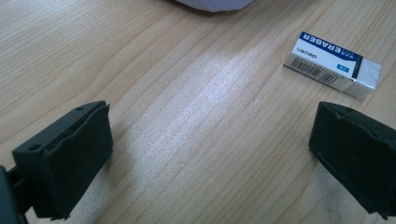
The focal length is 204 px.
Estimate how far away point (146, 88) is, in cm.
10.7
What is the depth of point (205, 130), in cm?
9.9
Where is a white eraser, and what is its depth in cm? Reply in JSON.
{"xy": [332, 63], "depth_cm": 10.1}
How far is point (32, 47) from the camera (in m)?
0.116
